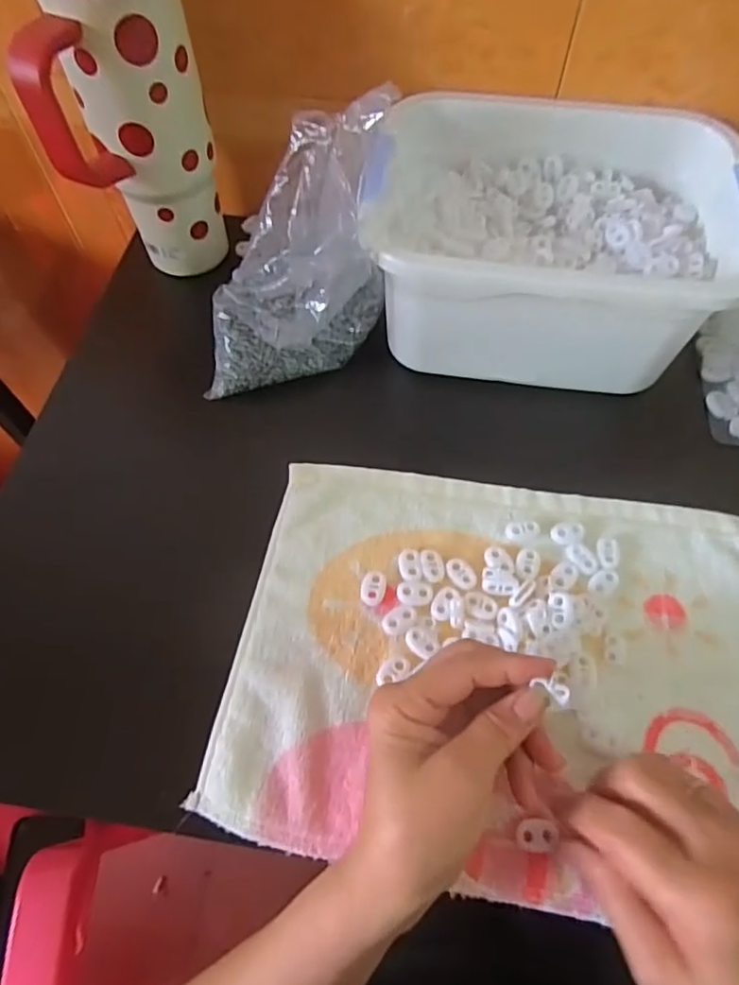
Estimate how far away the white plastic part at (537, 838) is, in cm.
29.8
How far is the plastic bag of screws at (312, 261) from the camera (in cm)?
40.5
